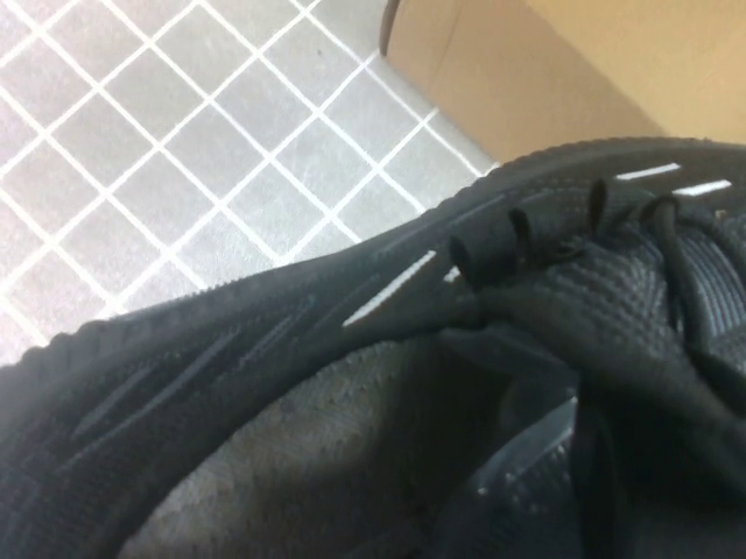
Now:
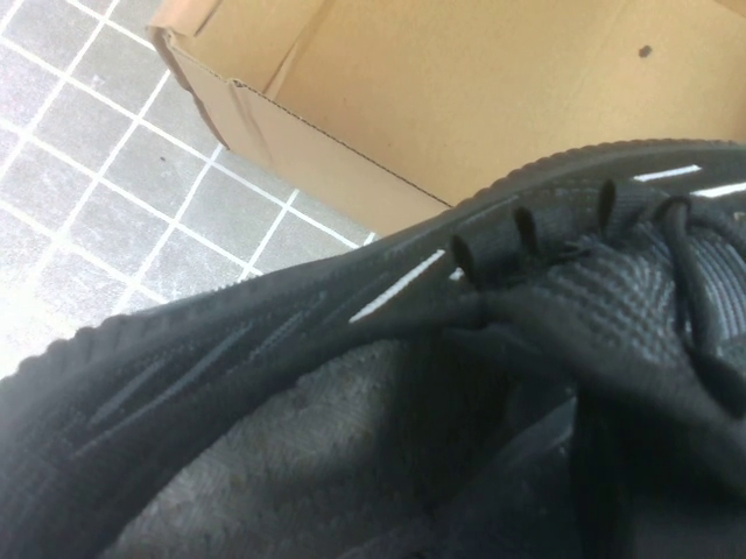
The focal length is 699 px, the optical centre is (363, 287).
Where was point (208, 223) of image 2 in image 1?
[349, 119]
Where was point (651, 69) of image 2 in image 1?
out of view
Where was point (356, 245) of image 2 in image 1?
[479, 172]
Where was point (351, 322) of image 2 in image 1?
moved
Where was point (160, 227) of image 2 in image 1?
[304, 113]
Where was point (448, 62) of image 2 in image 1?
[594, 33]
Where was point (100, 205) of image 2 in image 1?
[254, 79]
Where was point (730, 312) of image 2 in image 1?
moved
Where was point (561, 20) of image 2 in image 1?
[698, 24]
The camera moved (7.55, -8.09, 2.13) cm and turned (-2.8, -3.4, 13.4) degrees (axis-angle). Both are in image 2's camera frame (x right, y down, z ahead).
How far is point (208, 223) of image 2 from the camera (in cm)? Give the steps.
In image 1: (349, 119)
Lens distortion: small
With the camera's turn undone = (349, 119) rotated by (2.8, 3.4, -13.4) degrees = (347, 86)
Disparity in x = 347 − 208 = 139 px
Pixels from centre = 347 − 363 = -16 px
Depth = (focal length × move right − pixels from centre × move ahead) ÷ disparity = (699 × 7.55 − (-16) × 2.13) ÷ 139 = (5277.45 − (-34.08)) ÷ 139 = 5311.53 ÷ 139 = 38.2 cm
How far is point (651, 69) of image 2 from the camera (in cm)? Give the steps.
In image 1: out of view, so can't triangulate
Estimated depth ≈ 38.8 cm
